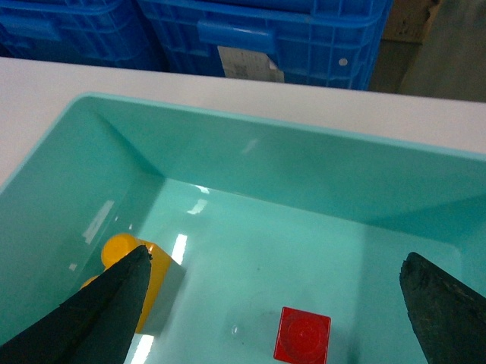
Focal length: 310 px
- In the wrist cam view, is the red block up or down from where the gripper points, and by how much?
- down 87 mm
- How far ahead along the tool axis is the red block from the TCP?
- about 29 mm
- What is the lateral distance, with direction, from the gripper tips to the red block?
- right 22 mm
